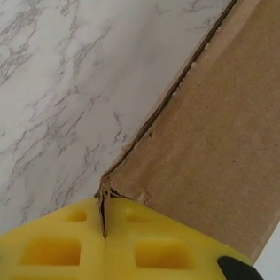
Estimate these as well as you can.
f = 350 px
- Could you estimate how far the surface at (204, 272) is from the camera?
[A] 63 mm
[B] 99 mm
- A
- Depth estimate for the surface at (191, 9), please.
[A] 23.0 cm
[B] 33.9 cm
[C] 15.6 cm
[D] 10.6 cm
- B
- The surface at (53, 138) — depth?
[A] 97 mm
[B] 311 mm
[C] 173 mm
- B
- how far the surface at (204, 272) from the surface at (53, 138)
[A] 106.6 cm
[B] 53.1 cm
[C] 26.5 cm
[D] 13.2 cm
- C
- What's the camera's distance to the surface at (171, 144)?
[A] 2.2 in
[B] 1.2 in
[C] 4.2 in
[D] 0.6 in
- C
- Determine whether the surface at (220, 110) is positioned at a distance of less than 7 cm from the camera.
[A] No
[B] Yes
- A
